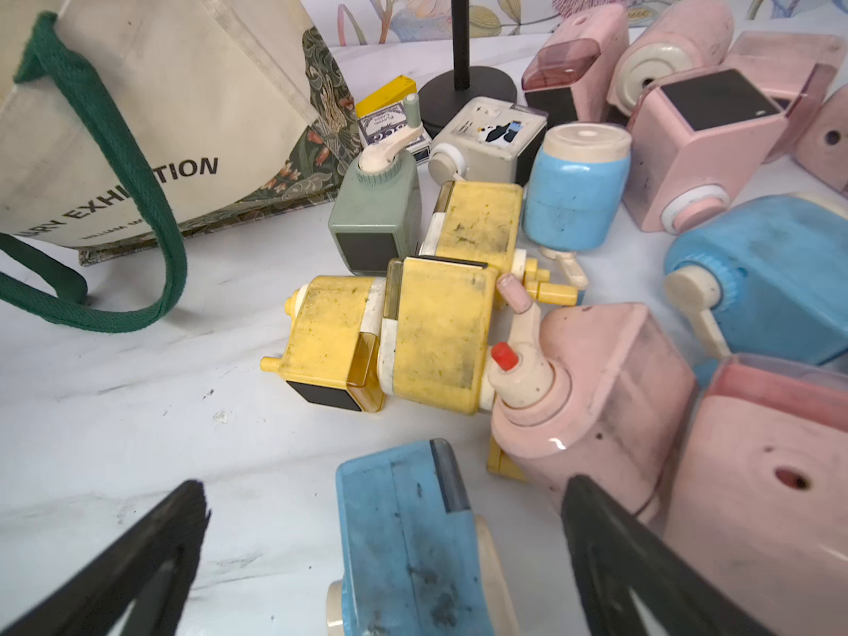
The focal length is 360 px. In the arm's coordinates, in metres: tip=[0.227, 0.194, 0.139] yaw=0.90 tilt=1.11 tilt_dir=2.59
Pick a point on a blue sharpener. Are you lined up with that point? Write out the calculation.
Blue sharpener: pixel (405, 540)
Where the gripper would land if lowered vertically: (420, 534)
Offset right in the picture ≈ -0.007 m
Offset up in the picture ≈ -0.001 m
Picture right, in the arm's axes = (cos(yaw), sin(yaw)) = (cos(0.90), sin(0.90)) = (0.622, 0.783)
Picture up, in the arm's axes = (-sin(yaw), cos(yaw)) = (-0.783, 0.622)
Move = offset right * picture right + offset up * picture up = -0.007 * (0.622, 0.783) + (-0.001) * (-0.783, 0.622) = (-0.004, -0.006) m
Target = tip + move = (0.227, 0.194) + (-0.004, -0.006) = (0.223, 0.188) m
Length of the move = sqrt((-0.004)^2 + (-0.006)^2) = 0.007 m
Lined up (within 0.02 m)? 0.007 < 0.02, so yes
